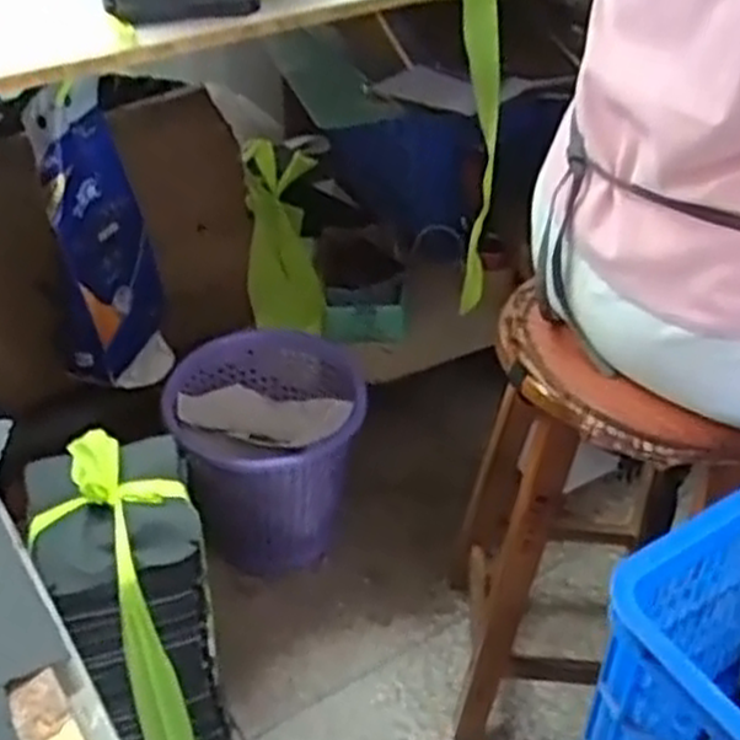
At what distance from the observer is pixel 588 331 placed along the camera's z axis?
0.910 meters

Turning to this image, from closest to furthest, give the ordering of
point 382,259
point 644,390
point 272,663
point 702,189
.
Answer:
point 702,189, point 644,390, point 272,663, point 382,259

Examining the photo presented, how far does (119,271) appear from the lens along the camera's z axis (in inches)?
56.02

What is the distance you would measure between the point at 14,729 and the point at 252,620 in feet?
3.235

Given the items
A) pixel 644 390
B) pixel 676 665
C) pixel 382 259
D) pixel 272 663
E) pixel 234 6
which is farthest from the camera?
pixel 382 259

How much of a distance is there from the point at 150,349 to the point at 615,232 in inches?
35.77

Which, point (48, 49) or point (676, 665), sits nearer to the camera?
point (676, 665)

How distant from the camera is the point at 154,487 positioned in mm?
1048

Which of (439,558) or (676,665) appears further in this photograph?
(439,558)

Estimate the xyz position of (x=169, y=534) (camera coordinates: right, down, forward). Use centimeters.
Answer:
(-20.6, 16.8, 98.6)

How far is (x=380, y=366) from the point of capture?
165.5cm

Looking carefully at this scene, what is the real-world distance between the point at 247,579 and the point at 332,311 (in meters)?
0.452

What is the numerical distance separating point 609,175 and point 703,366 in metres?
0.187

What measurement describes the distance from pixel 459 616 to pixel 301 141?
4.282ft

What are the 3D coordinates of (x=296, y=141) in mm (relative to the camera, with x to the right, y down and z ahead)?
(-178, -554, 2347)

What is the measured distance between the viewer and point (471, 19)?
135.0 cm

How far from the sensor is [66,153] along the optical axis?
133.4 cm

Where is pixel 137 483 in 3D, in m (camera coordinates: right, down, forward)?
(-0.252, 0.123, 1.042)

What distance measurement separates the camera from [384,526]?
1.540 meters

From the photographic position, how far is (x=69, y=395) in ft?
5.630

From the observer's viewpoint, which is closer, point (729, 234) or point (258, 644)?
point (729, 234)

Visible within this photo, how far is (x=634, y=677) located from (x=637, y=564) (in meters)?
0.080

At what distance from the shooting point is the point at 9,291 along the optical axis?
164.1 cm
